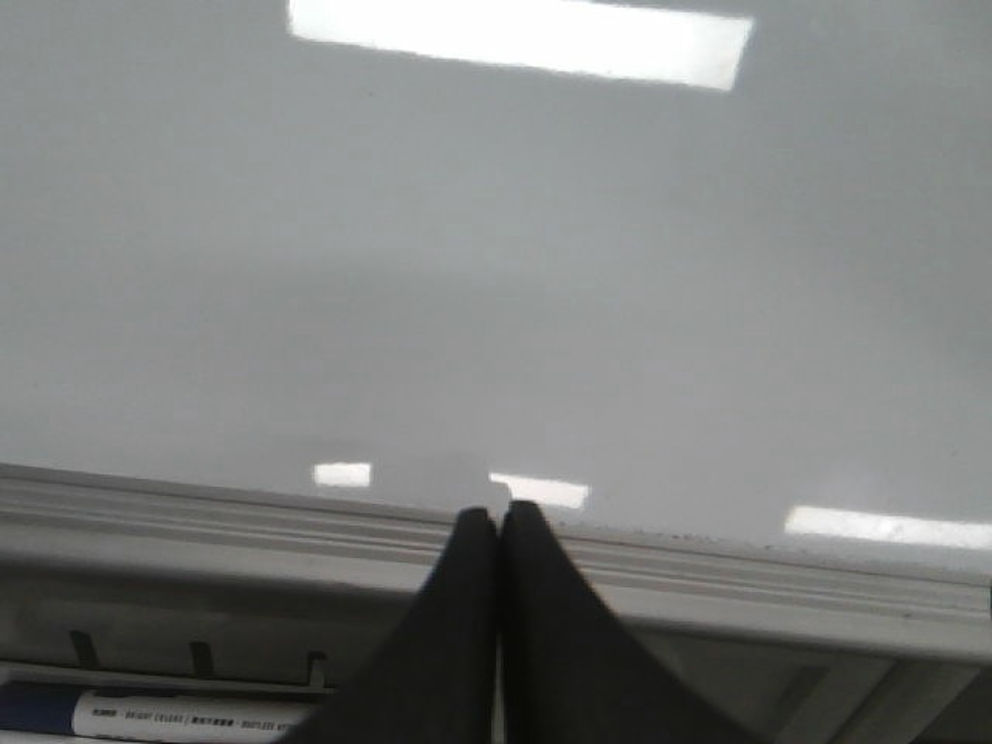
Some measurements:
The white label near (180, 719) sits 21cm from the gripper's fingertips.
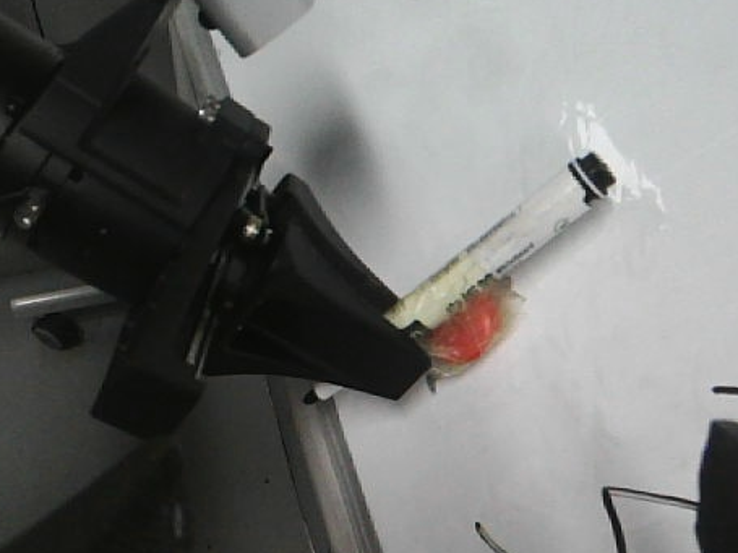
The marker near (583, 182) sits 15cm from the gripper's fingertips.
